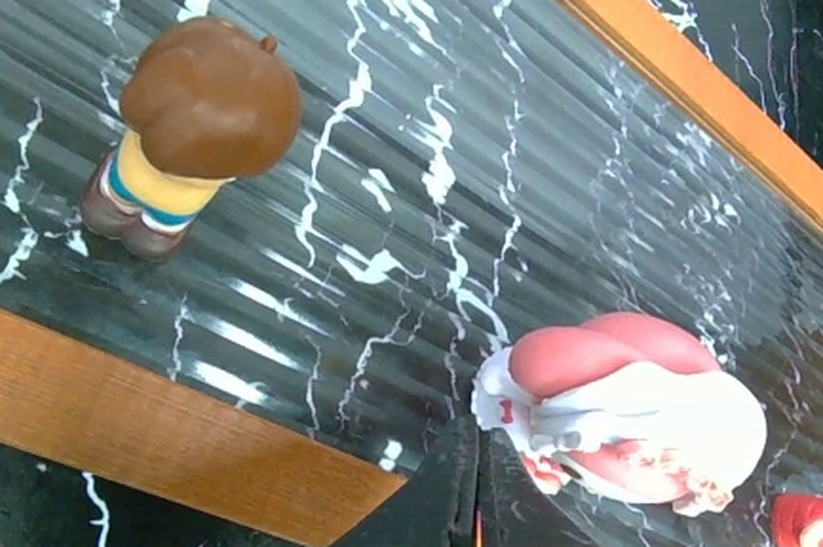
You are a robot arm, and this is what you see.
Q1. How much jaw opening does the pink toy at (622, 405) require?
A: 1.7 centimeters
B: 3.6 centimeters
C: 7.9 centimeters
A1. B

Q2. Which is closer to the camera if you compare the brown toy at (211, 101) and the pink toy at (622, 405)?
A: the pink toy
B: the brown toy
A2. B

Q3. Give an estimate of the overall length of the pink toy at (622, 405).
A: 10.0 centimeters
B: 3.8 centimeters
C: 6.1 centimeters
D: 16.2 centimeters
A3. C

